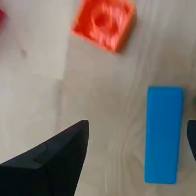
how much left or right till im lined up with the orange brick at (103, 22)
left: 0.8 in
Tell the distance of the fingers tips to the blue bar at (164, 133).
1.1 in
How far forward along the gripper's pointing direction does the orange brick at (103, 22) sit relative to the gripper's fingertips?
1.0 in
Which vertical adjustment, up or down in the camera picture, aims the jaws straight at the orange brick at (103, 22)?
up
